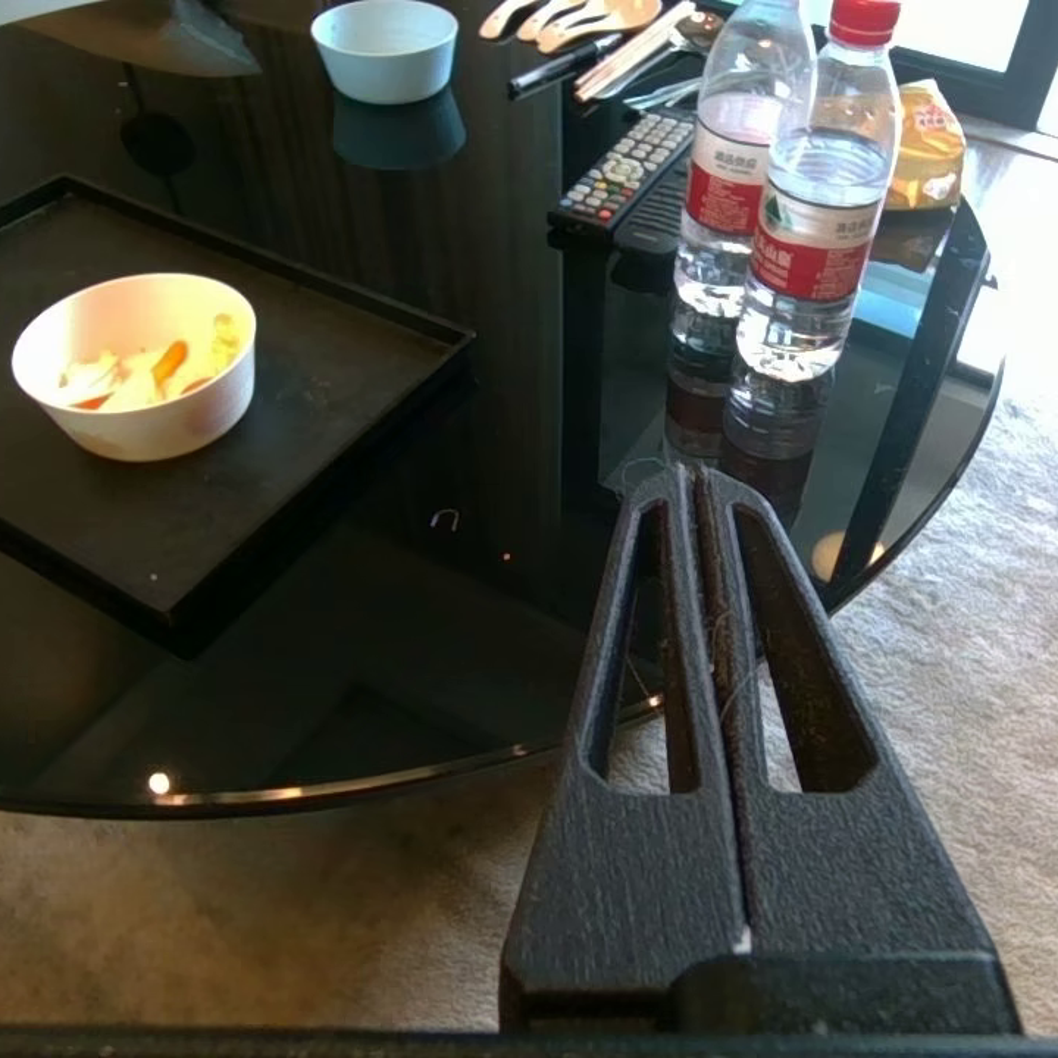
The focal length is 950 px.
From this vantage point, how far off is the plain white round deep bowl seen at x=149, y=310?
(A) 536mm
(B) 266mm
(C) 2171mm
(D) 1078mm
A
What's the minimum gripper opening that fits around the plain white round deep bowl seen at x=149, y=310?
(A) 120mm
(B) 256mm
A
